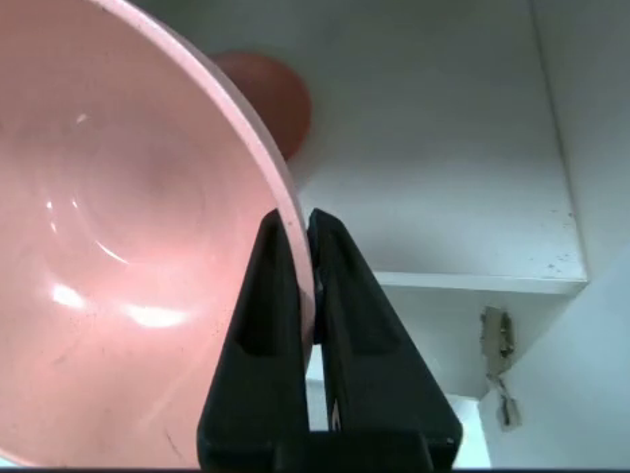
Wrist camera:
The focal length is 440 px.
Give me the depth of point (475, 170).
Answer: 28.0cm
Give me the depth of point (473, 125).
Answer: 29.7cm
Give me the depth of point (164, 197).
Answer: 15.0cm
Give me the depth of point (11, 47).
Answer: 11.7cm
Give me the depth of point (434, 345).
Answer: 49.7cm
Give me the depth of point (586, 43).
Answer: 24.6cm
